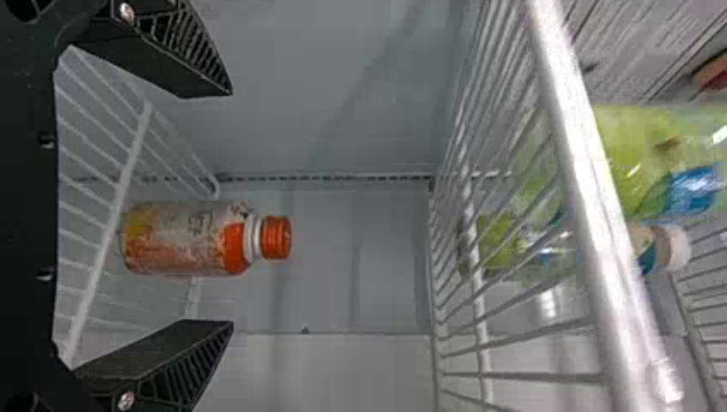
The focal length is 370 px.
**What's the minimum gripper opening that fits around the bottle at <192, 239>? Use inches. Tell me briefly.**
Something like 2.3 inches.

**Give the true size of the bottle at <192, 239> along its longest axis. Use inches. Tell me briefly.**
5.2 inches end to end.

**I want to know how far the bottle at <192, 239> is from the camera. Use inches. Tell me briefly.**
Approximately 11.3 inches.

